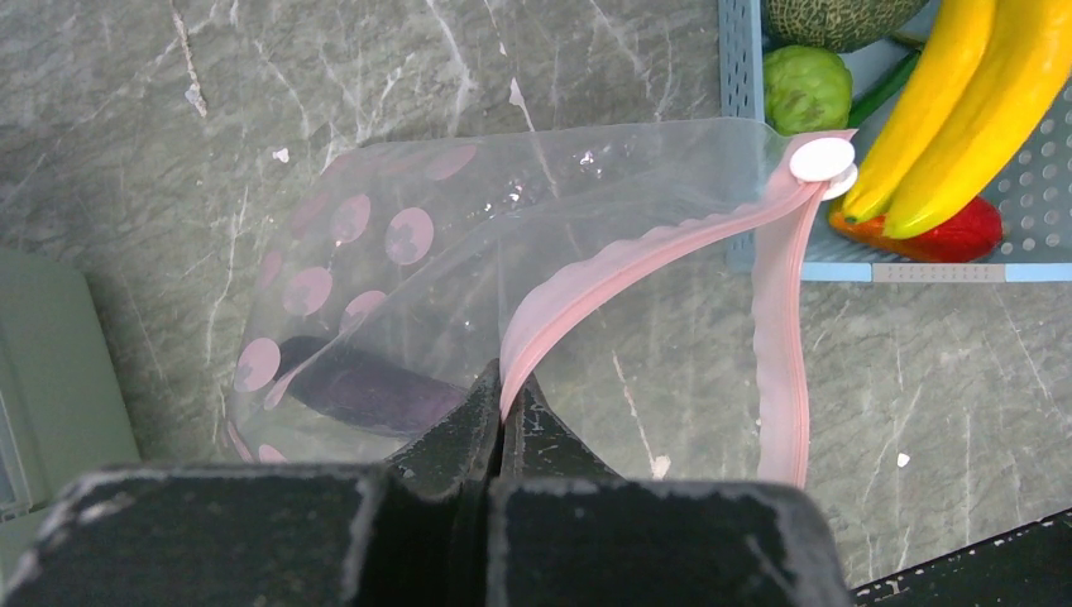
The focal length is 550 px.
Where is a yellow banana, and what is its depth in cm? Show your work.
Position in the image: (951, 57)
Edges: (900, 98), (945, 120)
Size in the image = sqrt((945 - 900)^2 + (120 - 98)^2) = 50 px
Real size ≈ 2.8 cm
Distance = focal length * real size / size in the image = 550 * 2.8 / 50 = 30.8 cm
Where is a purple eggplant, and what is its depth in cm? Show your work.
Position in the image: (352, 386)
Edges: (351, 425), (378, 357)
Size in the image = sqrt((378 - 351)^2 + (425 - 357)^2) = 73 px
Real size ≈ 4.9 cm
Distance = focal length * real size / size in the image = 550 * 4.9 / 73 = 36.9 cm
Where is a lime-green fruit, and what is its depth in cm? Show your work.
Position in the image: (805, 72)
Edges: (764, 91), (851, 91)
Size in the image = 851 - 764 = 87 px
Real size ≈ 5.2 cm
Distance = focal length * real size / size in the image = 550 * 5.2 / 87 = 32.9 cm
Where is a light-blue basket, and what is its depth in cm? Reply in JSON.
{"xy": [1029, 190], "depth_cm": 36.2}
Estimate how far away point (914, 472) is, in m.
0.391
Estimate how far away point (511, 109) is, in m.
0.403
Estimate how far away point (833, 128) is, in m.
0.337
